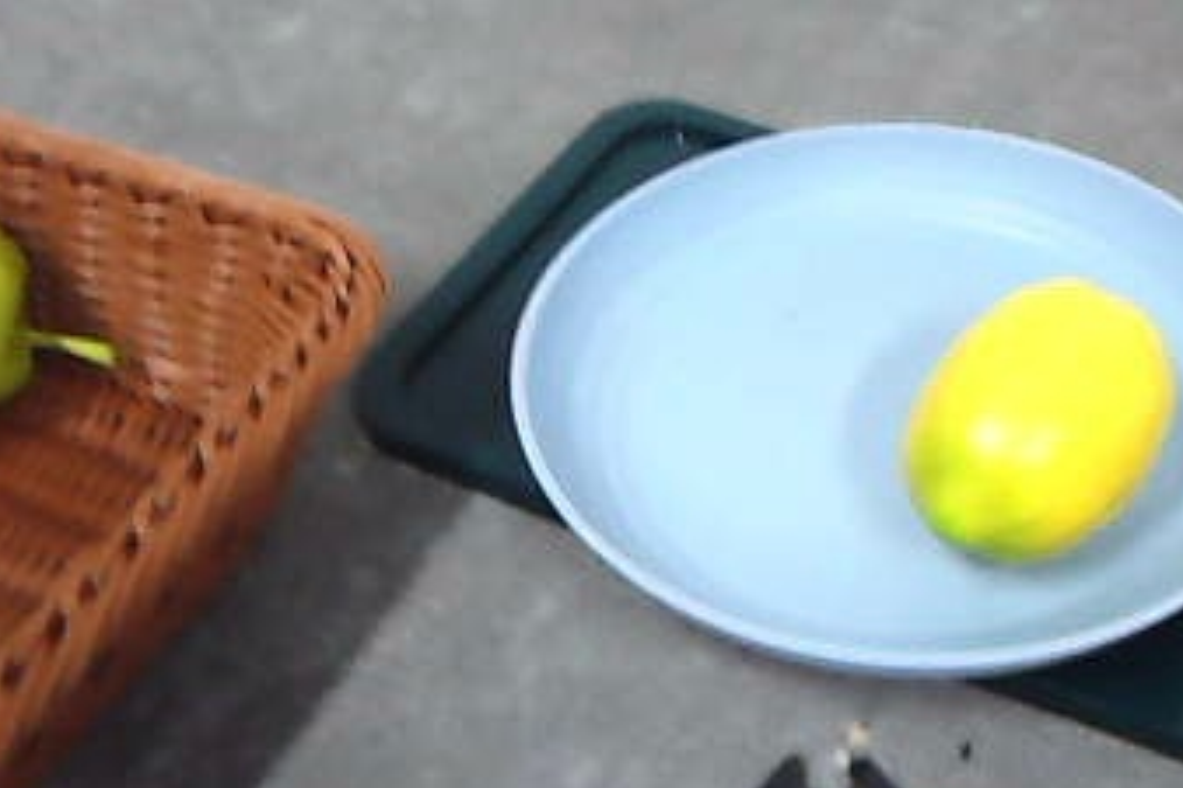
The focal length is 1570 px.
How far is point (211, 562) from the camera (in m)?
0.360
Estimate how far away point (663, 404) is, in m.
0.415
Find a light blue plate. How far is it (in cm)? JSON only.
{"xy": [733, 341], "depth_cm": 43.2}
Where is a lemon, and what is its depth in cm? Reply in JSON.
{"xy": [1044, 411], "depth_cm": 34.9}
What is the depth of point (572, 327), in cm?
41.4
